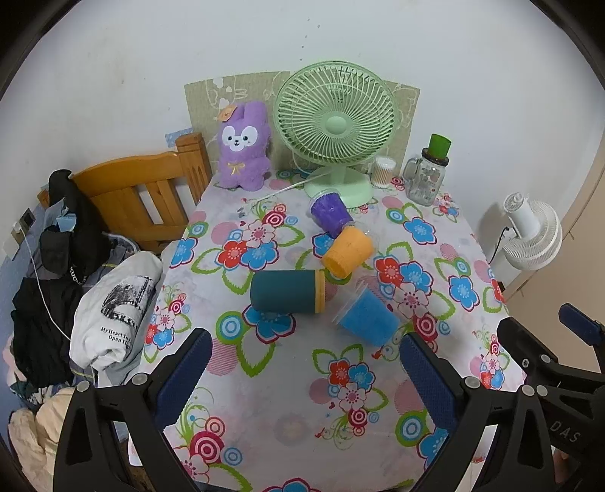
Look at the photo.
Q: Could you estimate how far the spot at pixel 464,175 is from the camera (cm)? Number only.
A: 61.6
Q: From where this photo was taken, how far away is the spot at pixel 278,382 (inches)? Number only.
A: 11.8
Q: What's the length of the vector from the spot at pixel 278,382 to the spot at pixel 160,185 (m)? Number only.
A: 0.672
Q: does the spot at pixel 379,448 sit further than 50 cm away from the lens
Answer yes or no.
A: no
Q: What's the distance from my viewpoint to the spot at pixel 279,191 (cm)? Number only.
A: 56.6
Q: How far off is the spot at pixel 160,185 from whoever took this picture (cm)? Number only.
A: 61.0
